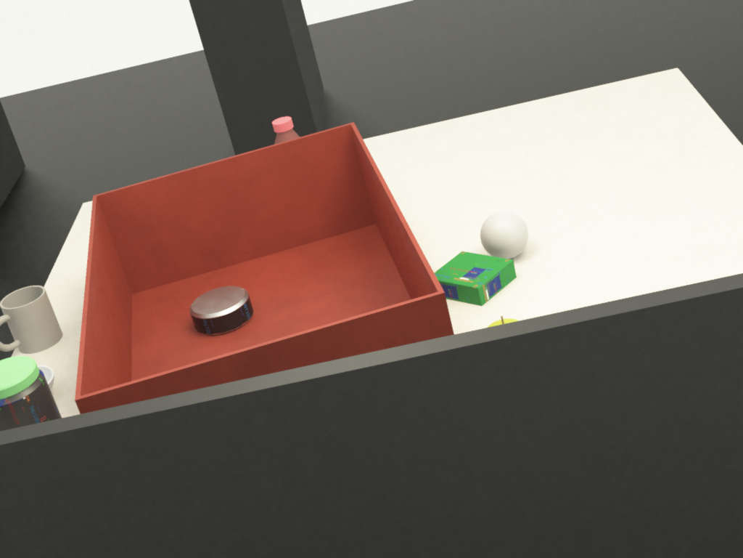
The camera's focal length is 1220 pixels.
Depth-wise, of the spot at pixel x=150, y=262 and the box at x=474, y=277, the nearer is the box at x=474, y=277.
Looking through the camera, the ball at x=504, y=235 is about 1.66 meters away.
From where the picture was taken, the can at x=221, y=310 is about 1.67 meters away.
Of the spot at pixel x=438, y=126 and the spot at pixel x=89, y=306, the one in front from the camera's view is the spot at pixel x=89, y=306.
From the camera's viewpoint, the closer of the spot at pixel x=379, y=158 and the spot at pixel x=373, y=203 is the spot at pixel x=373, y=203.
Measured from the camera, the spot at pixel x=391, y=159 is 2.13 meters away.
